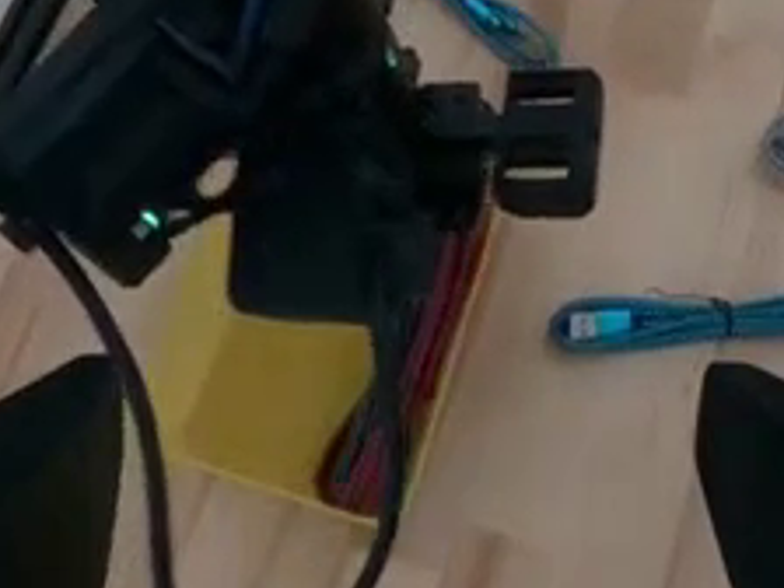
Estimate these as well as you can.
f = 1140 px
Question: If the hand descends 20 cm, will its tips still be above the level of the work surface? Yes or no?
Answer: yes

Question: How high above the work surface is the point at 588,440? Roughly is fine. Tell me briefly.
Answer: Its height is 0 cm.

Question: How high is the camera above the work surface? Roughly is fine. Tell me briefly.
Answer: It's 53 cm up.

